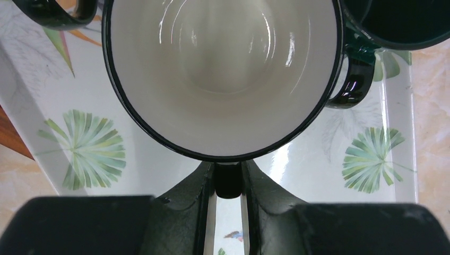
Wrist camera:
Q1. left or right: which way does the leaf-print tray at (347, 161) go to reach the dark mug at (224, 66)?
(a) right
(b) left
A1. (b) left

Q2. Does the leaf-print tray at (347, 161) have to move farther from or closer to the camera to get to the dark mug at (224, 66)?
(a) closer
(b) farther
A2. (a) closer

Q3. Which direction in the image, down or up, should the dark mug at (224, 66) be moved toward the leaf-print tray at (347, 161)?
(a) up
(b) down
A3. (b) down

